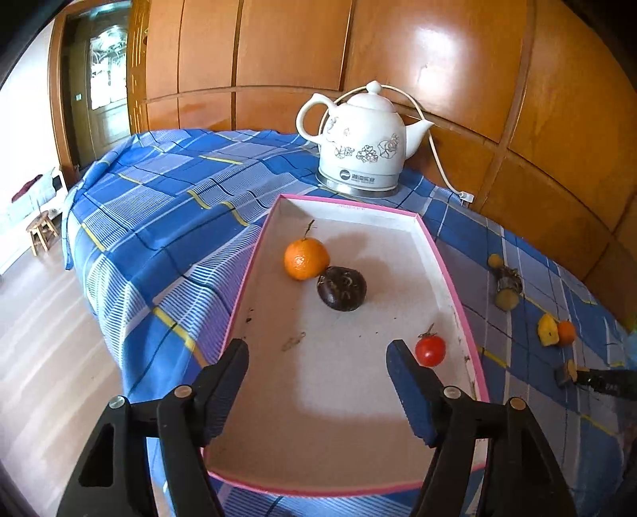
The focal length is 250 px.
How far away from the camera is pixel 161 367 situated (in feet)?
0.53

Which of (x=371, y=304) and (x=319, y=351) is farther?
(x=371, y=304)

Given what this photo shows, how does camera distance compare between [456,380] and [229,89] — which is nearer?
[456,380]

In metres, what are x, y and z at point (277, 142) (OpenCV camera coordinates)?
(-0.104, -0.354, 0.570)

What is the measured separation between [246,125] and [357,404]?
806 mm

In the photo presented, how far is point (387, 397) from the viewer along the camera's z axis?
159mm

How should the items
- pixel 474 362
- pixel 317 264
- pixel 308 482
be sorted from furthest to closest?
pixel 317 264, pixel 474 362, pixel 308 482

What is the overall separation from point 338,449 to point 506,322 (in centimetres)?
24.5

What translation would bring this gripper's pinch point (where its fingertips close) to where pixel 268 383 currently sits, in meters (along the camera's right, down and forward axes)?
(-0.034, 0.040, 0.029)

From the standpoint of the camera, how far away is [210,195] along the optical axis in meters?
0.33

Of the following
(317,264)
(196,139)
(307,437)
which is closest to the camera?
(307,437)

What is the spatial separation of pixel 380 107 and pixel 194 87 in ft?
2.61

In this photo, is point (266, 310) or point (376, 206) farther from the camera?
point (376, 206)

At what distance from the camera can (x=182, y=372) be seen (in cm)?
14.3

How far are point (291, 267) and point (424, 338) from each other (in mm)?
129

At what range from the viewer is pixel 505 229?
403mm

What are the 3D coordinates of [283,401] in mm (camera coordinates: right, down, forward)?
(-23, 85, 151)

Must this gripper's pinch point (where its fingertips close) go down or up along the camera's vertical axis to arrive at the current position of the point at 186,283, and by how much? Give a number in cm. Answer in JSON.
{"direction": "up", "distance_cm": 2.8}

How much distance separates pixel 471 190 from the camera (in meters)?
0.44

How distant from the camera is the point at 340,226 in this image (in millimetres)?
306

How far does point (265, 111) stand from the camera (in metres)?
0.59

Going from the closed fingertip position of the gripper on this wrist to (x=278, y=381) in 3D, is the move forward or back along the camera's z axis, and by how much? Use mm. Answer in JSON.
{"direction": "forward", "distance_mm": 30}

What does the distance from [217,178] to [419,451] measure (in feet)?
1.42

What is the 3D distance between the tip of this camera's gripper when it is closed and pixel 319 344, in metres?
0.06

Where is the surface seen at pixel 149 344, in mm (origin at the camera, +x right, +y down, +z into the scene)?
(-145, 59, 171)

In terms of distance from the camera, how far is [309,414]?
14.6 cm

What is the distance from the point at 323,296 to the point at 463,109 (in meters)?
0.49
